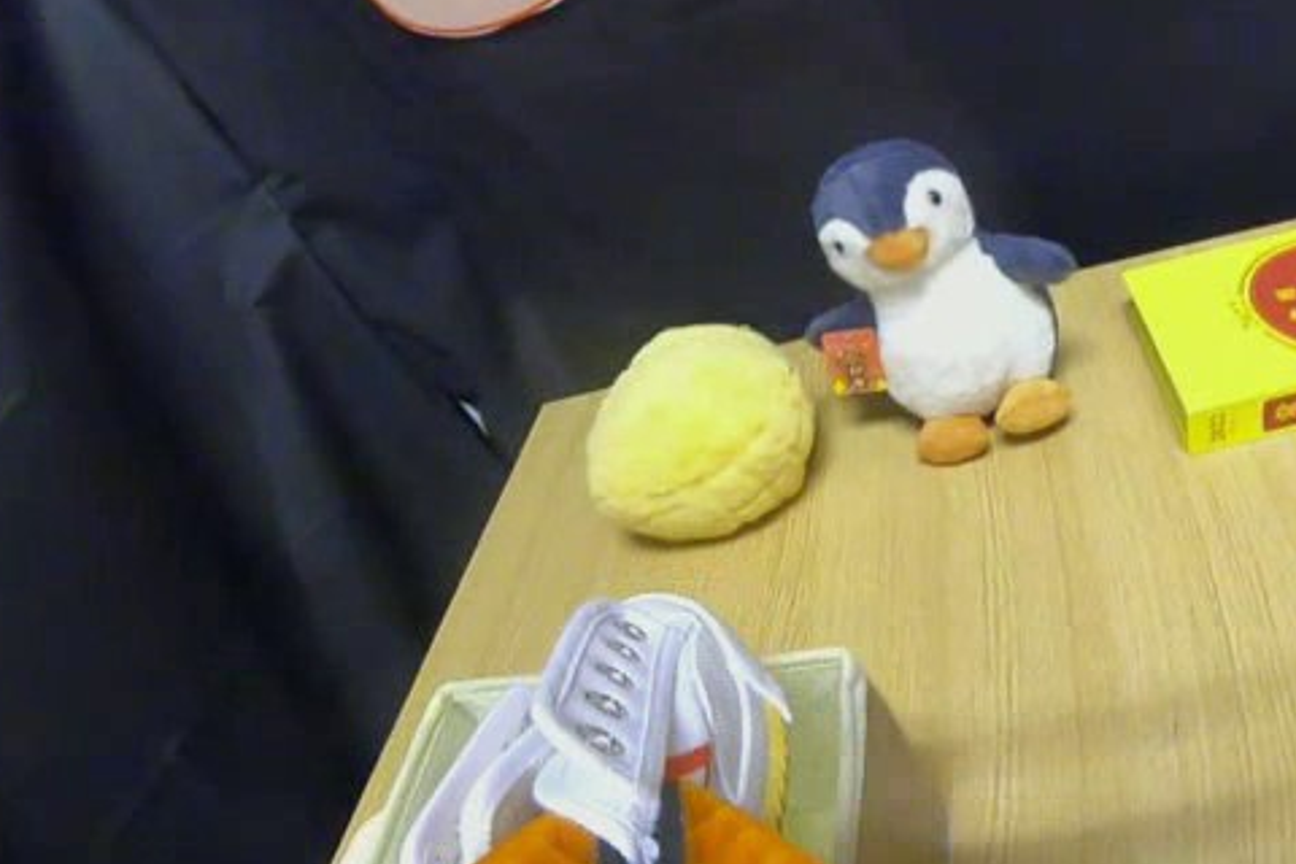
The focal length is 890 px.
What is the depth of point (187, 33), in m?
0.805
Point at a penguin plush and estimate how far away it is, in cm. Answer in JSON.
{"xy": [940, 292], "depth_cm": 51.3}
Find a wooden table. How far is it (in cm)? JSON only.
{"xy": [1256, 635], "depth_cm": 34.1}
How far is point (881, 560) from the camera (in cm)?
50.6
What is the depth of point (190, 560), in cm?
81.3
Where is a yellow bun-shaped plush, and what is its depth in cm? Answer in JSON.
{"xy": [703, 427], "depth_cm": 54.2}
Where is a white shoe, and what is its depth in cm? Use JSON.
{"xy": [608, 727], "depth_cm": 14.8}
